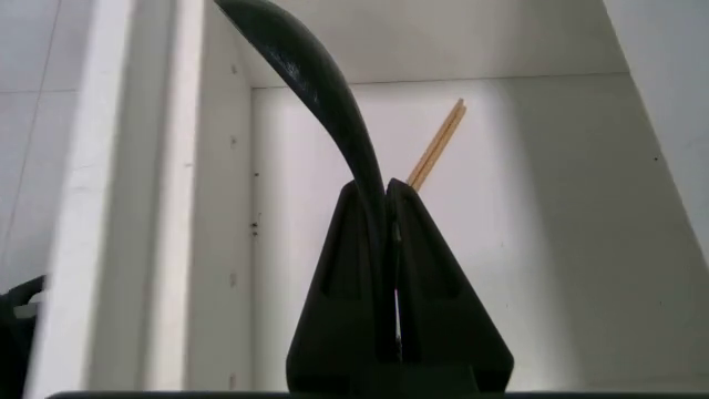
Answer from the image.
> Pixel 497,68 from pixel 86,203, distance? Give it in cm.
31.9
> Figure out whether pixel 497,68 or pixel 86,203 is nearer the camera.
pixel 86,203
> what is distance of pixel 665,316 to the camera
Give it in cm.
26.4
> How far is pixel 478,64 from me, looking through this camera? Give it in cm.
31.9
